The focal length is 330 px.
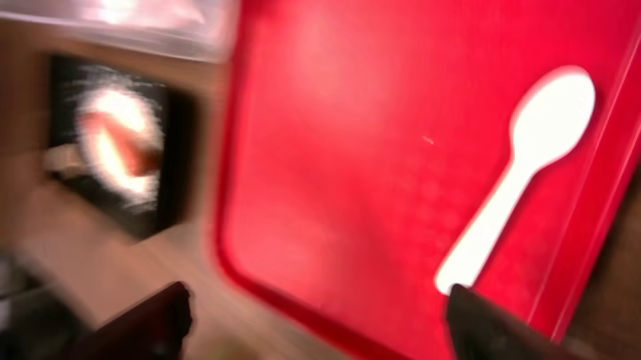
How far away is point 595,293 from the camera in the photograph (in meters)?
0.194

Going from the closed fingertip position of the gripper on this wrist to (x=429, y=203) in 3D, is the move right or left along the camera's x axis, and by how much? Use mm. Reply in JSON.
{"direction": "right", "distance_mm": 80}

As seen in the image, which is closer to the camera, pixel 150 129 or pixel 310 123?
pixel 310 123

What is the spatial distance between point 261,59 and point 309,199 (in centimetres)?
13.2

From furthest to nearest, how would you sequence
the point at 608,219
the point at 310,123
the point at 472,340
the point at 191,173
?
the point at 191,173
the point at 310,123
the point at 608,219
the point at 472,340

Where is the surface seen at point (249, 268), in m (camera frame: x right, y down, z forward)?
(-0.068, 0.090, 0.325)

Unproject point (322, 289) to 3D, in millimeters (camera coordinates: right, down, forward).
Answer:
(4, 98, 287)

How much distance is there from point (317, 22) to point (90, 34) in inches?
13.14

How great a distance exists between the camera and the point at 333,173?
26.7 cm

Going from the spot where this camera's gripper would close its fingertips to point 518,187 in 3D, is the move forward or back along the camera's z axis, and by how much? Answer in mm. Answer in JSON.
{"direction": "forward", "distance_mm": 109}

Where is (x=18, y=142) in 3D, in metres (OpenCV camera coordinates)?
(-0.516, -0.064, 0.556)

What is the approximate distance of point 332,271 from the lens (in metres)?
0.279

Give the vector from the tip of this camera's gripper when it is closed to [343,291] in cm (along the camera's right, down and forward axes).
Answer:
(2.2, 6.1, 18.2)

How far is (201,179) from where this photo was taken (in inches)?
13.59

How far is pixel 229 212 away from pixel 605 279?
29.5 centimetres

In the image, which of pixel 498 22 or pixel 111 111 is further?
pixel 111 111

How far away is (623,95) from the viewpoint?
0.175 meters

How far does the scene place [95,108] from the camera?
423 millimetres

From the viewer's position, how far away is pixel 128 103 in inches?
15.31

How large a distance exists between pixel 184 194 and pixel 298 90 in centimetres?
18.3

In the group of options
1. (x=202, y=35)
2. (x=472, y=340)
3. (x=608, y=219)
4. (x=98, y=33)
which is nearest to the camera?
(x=472, y=340)

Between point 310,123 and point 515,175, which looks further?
point 310,123

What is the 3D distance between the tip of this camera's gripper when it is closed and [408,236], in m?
0.163

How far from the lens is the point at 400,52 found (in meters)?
0.230

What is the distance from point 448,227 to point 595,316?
97 millimetres

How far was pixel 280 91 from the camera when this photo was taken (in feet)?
0.928

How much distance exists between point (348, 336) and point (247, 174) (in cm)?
17.1
